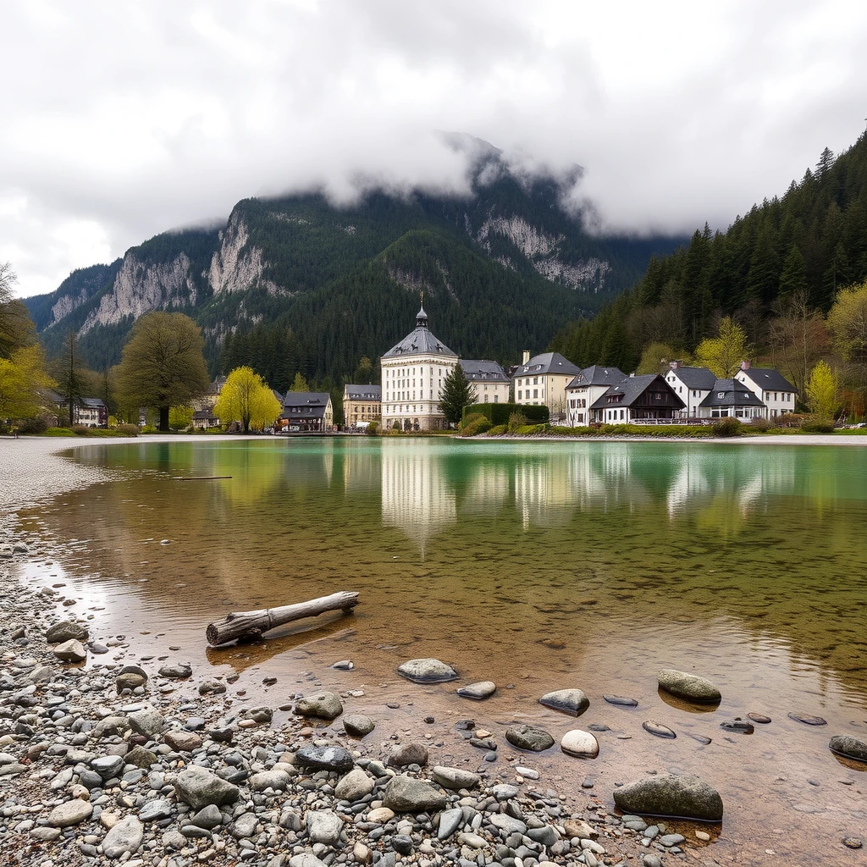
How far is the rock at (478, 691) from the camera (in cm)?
500.8
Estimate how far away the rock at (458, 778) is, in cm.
363.3
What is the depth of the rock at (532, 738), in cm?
417.2
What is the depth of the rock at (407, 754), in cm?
389.3
